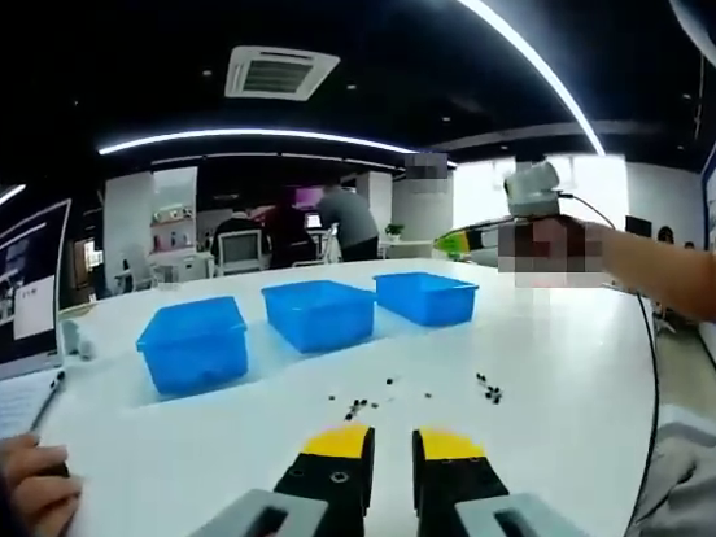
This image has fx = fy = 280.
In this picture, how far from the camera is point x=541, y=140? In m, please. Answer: 3.42 m
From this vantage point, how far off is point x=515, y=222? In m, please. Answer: 0.31 m
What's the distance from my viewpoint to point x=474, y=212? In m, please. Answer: 4.53 m
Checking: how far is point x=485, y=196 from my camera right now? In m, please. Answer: 4.41 m
